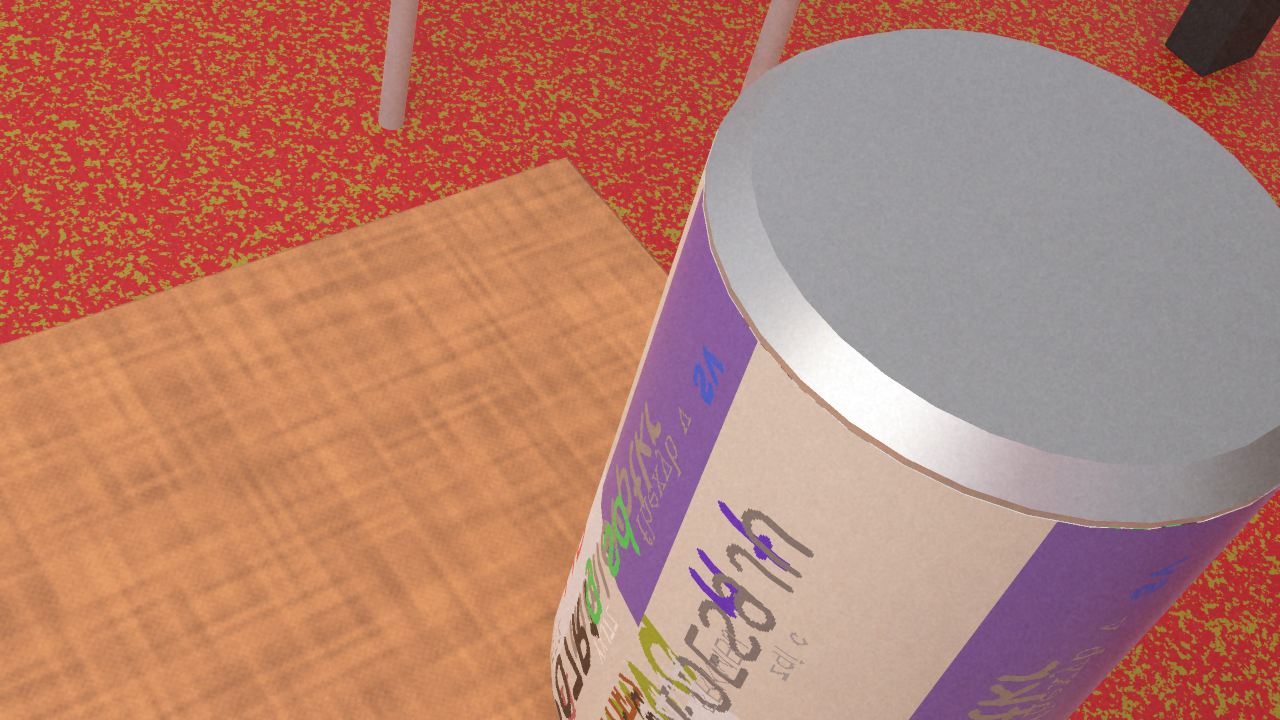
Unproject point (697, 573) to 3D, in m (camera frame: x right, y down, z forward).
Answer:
(0.007, 0.025, 0.180)

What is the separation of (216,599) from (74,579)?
0.071 feet

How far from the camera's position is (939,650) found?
16.6cm

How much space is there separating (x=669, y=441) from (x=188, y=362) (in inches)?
4.82

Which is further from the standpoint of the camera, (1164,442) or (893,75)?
(893,75)

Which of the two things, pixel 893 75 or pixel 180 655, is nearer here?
pixel 893 75

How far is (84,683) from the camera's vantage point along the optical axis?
226 mm

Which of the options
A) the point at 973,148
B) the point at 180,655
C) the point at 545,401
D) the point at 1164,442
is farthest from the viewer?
the point at 545,401

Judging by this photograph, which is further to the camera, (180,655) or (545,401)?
(545,401)

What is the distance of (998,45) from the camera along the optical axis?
188 millimetres

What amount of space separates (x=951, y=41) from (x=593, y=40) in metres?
1.71

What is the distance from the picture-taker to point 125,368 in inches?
10.37

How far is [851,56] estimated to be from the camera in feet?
0.59

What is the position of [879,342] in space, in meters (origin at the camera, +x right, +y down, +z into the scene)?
(0.024, -0.002, 0.150)

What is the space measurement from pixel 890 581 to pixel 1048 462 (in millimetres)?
23

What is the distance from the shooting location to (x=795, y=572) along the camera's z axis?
16.6cm

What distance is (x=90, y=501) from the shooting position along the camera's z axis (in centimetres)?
24.5

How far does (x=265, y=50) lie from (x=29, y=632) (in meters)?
1.58

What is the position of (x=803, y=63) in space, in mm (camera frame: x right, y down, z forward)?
(19, -35, 177)

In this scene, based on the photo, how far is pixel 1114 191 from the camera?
0.17 meters

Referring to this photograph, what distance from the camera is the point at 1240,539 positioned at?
1562 mm

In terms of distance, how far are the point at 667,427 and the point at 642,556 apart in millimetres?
22

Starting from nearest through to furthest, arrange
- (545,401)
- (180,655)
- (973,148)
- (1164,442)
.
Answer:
(1164,442) → (973,148) → (180,655) → (545,401)
